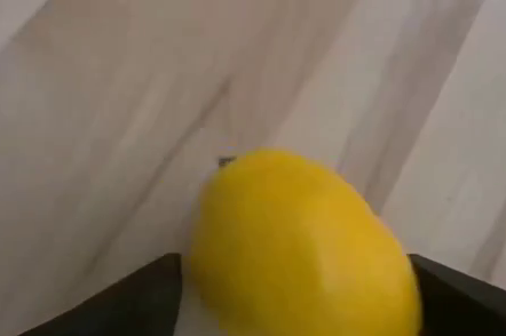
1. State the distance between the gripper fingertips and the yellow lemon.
3.2 cm
